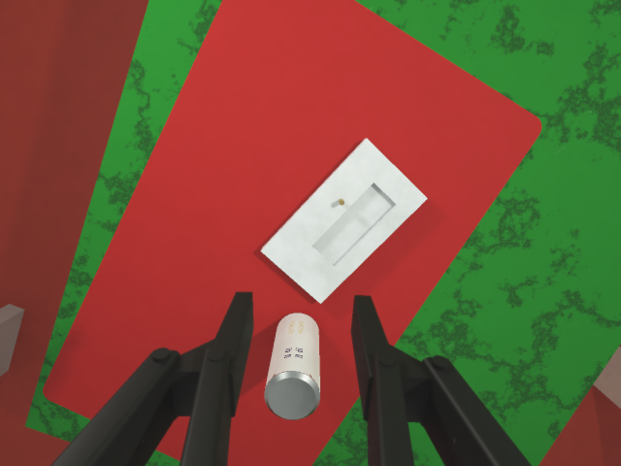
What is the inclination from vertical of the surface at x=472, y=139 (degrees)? ~90 deg
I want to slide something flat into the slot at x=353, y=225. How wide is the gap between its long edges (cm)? ~3.7 cm
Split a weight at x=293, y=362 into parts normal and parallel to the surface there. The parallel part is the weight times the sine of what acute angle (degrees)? ~90 deg
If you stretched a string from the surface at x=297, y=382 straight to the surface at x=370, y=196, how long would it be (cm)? ~21.4 cm
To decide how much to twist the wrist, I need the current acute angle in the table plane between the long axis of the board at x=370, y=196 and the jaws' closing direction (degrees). ~49 deg
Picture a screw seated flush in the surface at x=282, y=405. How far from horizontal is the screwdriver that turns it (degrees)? ~90 deg
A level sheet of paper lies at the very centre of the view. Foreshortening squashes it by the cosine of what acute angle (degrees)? ~14 deg
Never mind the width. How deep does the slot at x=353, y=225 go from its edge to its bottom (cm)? ~0.7 cm
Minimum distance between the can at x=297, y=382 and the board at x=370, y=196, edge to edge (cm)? ~2.5 cm
